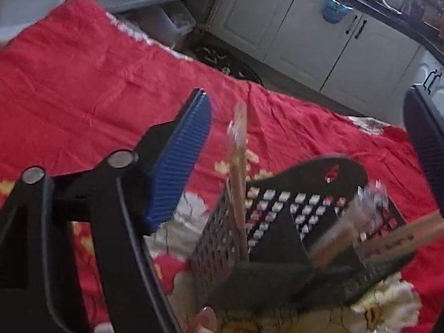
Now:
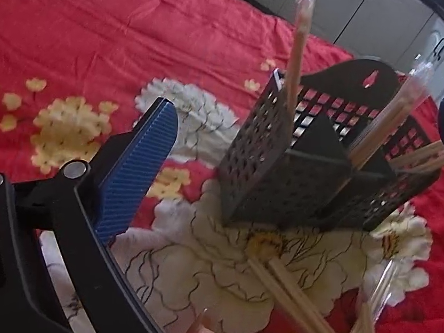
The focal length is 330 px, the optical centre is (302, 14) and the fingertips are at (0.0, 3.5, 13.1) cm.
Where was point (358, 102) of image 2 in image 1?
[323, 194]
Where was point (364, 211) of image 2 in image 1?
[340, 292]
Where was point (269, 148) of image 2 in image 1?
[225, 257]
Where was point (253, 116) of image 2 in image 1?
[212, 221]
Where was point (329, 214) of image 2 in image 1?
[304, 298]
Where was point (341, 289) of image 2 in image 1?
out of view
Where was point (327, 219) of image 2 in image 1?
[302, 302]
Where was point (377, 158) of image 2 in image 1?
[344, 250]
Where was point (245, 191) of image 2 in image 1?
[211, 289]
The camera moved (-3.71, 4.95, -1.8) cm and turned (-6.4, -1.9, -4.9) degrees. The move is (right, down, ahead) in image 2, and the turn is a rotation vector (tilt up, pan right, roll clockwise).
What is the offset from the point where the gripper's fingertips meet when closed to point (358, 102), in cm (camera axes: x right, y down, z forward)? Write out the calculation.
Same point in image 1: (323, 194)
Lens distortion: too large to triangulate
Depth ≈ 29.2 cm
Right of the camera ≈ 5.2 cm
Down from the camera ≈ 8.0 cm
Offset = (right, down, depth) − fingertips = (5.2, 8.0, 29.2) − (0.0, 3.5, 13.1) = (5.2, 4.5, 16.1) cm
Between the fingers? no
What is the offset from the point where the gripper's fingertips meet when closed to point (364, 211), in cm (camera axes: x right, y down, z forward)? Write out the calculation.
Same point in image 1: (340, 292)
Lens distortion: too large to triangulate
Depth ≈ 27.2 cm
Right of the camera ≈ 5.9 cm
Down from the camera ≈ 18.9 cm
Offset = (right, down, depth) − fingertips = (5.9, 18.9, 27.2) − (0.0, 3.5, 13.1) = (5.9, 15.4, 14.1) cm
Between the fingers? no
